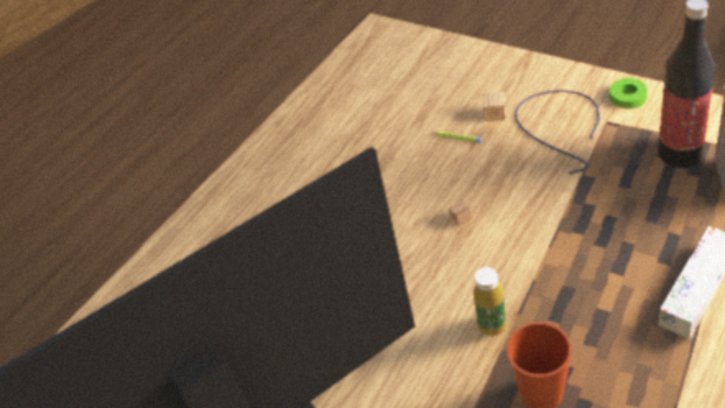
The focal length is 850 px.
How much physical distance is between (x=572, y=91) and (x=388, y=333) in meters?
0.668

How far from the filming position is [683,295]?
117.0 cm

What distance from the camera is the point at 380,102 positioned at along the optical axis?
163.8 cm

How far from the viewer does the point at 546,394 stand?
1.091 m

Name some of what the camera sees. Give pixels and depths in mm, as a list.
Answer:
- monitor [173, 397]: 964 mm
- bottle [489, 303]: 1175 mm

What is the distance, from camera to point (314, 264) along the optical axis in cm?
97.8

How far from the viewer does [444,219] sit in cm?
140.2

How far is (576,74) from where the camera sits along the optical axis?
159.5 centimetres

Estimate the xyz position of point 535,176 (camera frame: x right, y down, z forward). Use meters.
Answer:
(0.294, -0.046, 1.431)

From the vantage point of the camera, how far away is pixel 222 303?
92.8 centimetres

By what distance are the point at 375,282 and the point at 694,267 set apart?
481 millimetres

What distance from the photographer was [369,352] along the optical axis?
1136 millimetres

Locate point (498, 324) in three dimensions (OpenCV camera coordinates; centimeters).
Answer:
(19.5, 17.2, 121.5)
